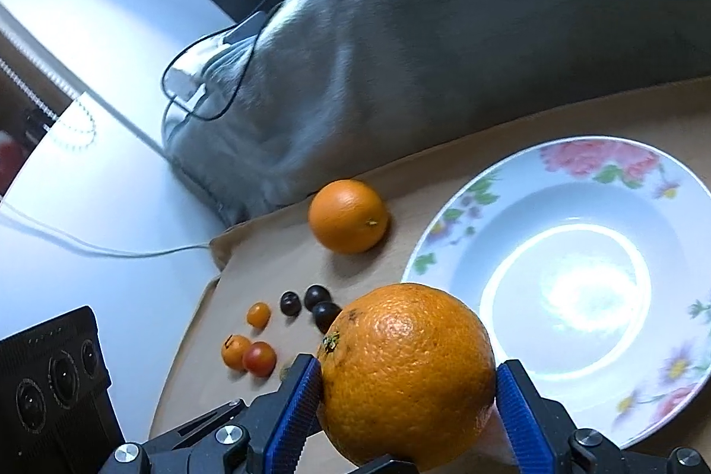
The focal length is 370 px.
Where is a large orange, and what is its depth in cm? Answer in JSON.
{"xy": [406, 358], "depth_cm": 10.5}
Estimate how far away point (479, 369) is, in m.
0.110
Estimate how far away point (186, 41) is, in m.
0.477
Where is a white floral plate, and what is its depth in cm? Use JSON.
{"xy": [594, 259], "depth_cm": 17.6}
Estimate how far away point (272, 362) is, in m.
0.319
